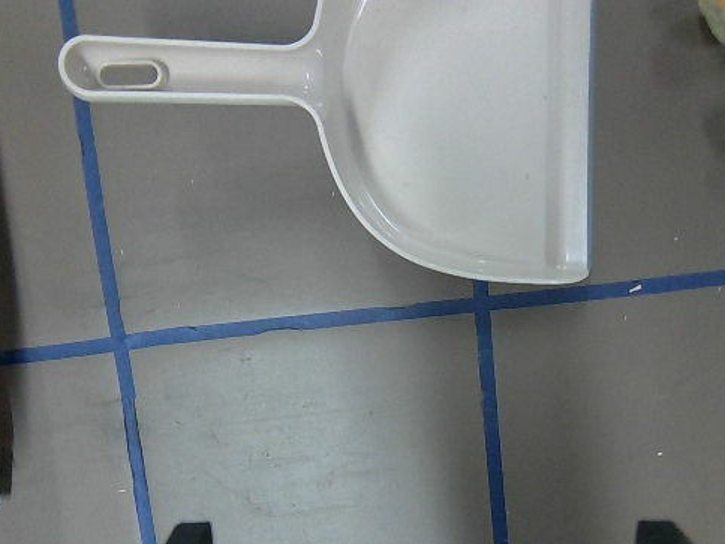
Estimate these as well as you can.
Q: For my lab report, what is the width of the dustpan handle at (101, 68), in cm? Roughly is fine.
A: 3 cm
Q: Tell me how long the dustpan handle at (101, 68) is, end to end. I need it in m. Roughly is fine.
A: 0.13 m
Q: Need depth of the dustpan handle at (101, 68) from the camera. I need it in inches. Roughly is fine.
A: 14 in
